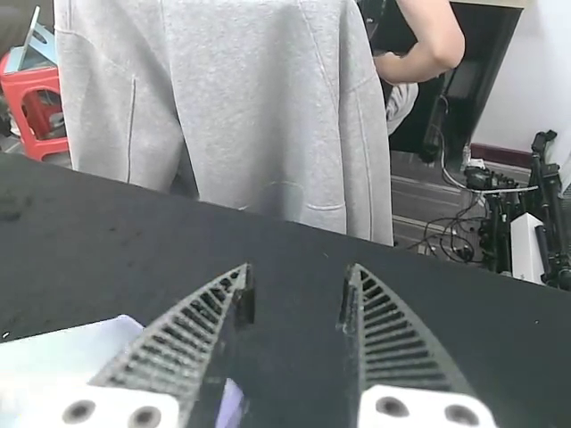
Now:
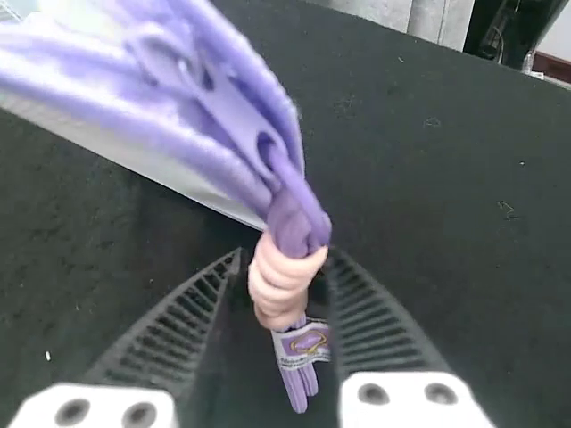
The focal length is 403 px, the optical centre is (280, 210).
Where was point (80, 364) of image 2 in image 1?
out of view
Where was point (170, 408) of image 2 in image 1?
on the gripper
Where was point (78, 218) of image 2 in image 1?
hidden
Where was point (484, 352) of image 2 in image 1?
out of view
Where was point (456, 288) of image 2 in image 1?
hidden
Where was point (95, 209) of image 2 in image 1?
hidden
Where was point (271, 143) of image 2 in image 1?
out of view
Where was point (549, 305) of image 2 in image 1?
hidden
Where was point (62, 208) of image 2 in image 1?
hidden
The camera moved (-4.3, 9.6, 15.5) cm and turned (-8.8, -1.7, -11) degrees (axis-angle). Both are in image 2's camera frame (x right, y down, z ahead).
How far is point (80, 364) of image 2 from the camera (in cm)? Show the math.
Same point in image 1: out of view, so can't triangulate
Estimated depth: about 20.6 cm
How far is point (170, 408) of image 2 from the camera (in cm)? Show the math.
Same point in image 1: it moves with the camera, so can't triangulate
Estimated depth: about 7.3 cm
